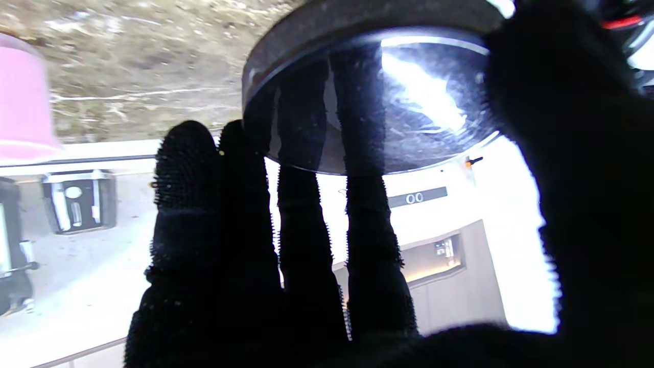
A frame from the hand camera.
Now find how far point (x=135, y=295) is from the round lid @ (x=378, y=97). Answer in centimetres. 63 centimetres
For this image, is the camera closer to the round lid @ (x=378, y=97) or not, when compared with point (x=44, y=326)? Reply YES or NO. YES
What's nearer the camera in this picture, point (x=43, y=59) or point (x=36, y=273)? point (x=43, y=59)
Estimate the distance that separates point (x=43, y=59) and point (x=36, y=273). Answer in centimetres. 44 centimetres
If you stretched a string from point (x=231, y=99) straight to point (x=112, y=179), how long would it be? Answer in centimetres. 34 centimetres
